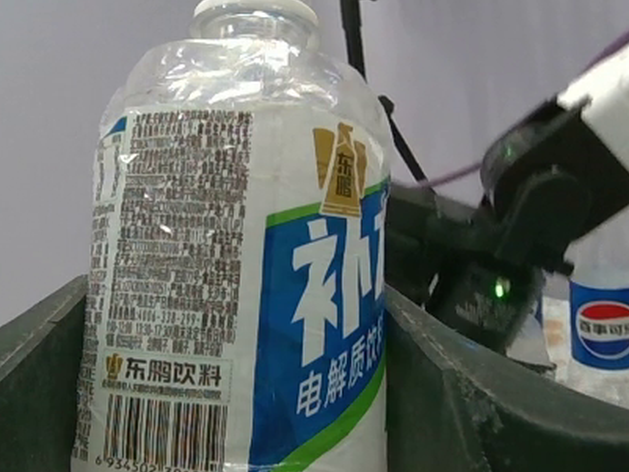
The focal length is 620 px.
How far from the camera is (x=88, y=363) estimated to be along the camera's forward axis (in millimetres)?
108

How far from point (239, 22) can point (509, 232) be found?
24.9 cm

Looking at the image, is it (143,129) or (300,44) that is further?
(300,44)

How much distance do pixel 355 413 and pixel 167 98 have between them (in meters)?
0.067

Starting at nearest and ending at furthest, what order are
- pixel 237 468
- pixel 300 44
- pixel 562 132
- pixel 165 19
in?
1. pixel 237 468
2. pixel 300 44
3. pixel 562 132
4. pixel 165 19

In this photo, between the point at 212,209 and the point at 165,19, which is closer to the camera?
the point at 212,209

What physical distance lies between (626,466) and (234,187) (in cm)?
7.2

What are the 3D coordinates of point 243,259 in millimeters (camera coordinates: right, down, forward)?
(-12, 4, 106)

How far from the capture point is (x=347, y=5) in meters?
0.667

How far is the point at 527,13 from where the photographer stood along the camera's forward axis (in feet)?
2.653

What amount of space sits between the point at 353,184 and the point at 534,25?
78.9cm

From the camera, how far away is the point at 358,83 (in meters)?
0.127

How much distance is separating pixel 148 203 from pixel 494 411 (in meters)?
0.064

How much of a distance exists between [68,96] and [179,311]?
0.669 meters

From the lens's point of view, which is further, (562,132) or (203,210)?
(562,132)

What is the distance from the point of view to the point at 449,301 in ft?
1.216

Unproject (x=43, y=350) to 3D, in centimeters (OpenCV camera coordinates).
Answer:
(-4.5, 1.9, 9.8)

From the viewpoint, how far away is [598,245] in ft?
1.775

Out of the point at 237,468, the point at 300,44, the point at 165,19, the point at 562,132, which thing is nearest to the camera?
the point at 237,468

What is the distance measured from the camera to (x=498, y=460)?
0.248 ft

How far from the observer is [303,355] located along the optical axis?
0.108m

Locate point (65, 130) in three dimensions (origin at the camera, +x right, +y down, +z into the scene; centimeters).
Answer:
(-29.4, -12.4, 69.4)

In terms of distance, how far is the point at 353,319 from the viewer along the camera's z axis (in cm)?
11.4
